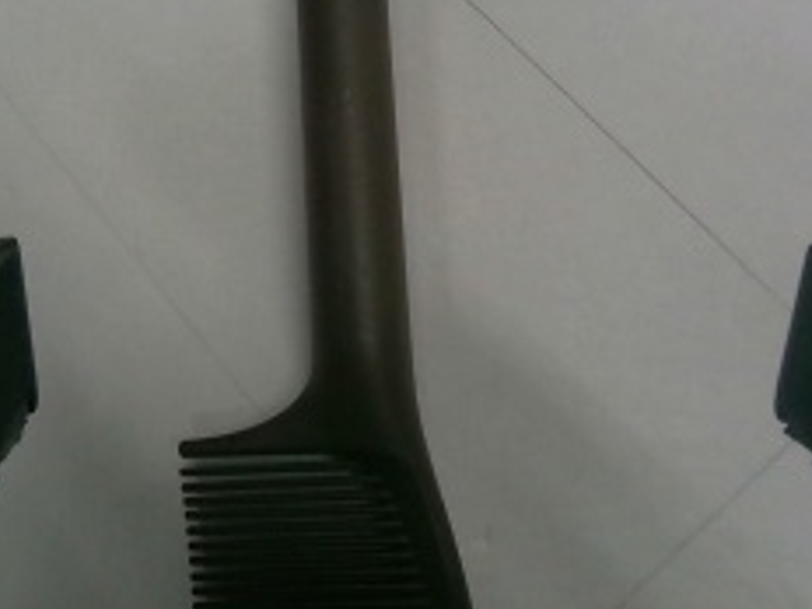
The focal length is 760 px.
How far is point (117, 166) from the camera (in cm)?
16.5
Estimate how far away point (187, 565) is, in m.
0.14
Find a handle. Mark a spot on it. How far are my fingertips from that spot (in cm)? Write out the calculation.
Where the fingertips would meet: at (391, 271), depth ≈ 11.2 cm
Handle: at (355, 236), depth ≈ 14.4 cm
Ahead = object depth - fingertip depth = 14.4 - 11.2 = 3.2 cm
Right of the fingertips ≈ -0.4 cm
Down from the fingertips ≈ -0.5 cm
Straight-line distance = √(ahead² + right² + down²) = √(3.2² + (-0.4)² + (-0.5)²) = 3.3 cm
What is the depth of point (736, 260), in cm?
15.3
